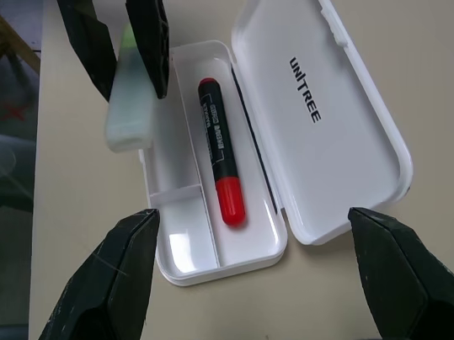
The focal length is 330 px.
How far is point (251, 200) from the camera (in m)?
0.237
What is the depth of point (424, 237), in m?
0.232
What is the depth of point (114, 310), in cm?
7.9
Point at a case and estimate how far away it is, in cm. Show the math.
Pixel: (321, 151)
Edge pixels: (147, 193), (369, 78)
Size in the image = sqrt((369 - 147)**2 + (193 - 78)**2) = 250 px
Actual size ~ 15.8 cm
Distance from the camera = focal length * actual size / size in the image = 330 * 15.8 / 250 = 20.9 cm
